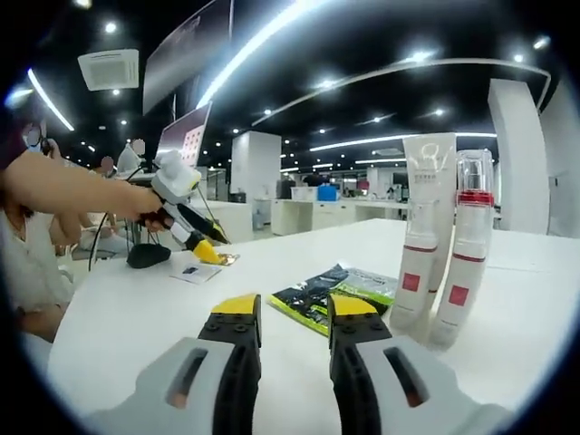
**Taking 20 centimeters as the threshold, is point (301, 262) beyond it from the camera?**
yes

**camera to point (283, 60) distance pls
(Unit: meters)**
approximately 2.133 meters

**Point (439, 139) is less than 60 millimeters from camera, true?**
no

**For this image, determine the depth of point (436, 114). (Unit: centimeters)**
approximately 271.0 centimeters

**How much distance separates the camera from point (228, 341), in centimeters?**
approximately 6.3 centimeters

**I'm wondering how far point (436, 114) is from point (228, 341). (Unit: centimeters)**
approximately 445.2 centimeters

